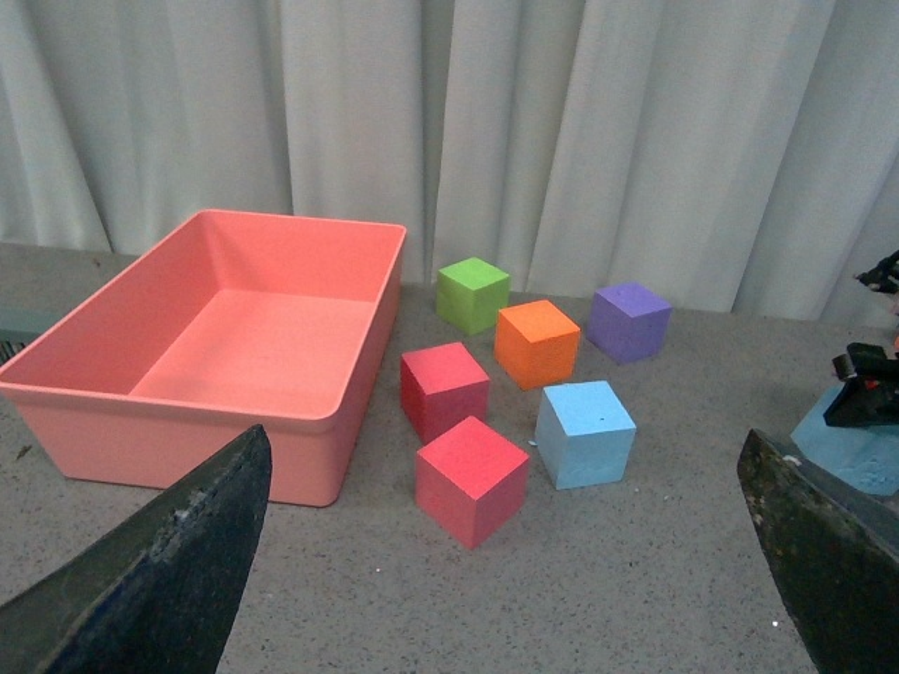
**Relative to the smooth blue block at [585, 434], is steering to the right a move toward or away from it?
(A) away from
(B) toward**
(B)

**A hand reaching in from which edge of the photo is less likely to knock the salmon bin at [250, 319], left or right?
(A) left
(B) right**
(B)

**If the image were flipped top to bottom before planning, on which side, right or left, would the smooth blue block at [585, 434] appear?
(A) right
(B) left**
(A)

